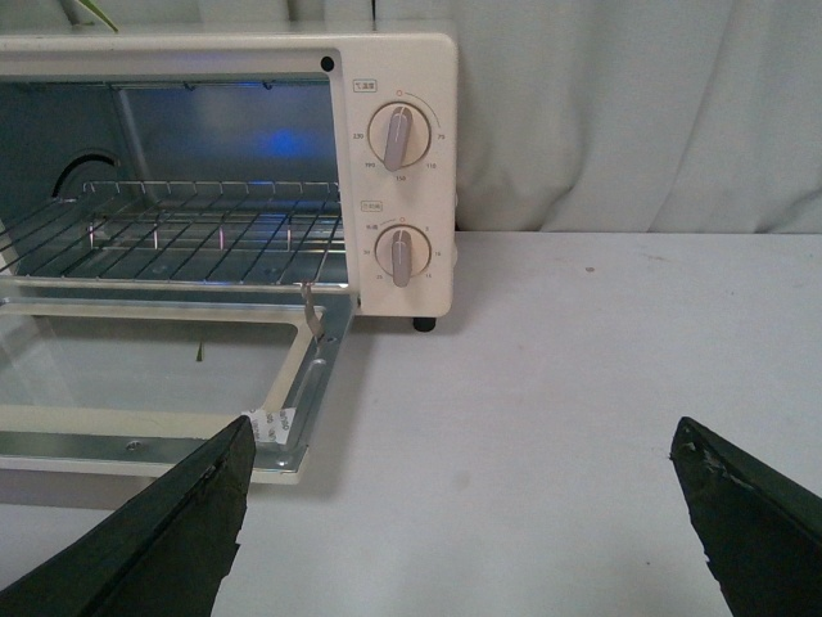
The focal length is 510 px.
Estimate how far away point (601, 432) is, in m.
0.31
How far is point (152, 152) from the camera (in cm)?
49.9
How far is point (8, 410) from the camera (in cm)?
26.4
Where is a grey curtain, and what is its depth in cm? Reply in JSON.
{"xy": [617, 116], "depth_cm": 47.1}
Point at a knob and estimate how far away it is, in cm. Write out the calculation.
Pixel: (401, 255)
Opposite edges: (384, 232), (420, 272)
Size in the image = √((420 - 384)² + (272 - 232)²) = 54 px
Actual size ≈ 3.5 cm
Depth = focal length · actual size / size in the image = 510 · 3.5 / 54 = 33.1 cm
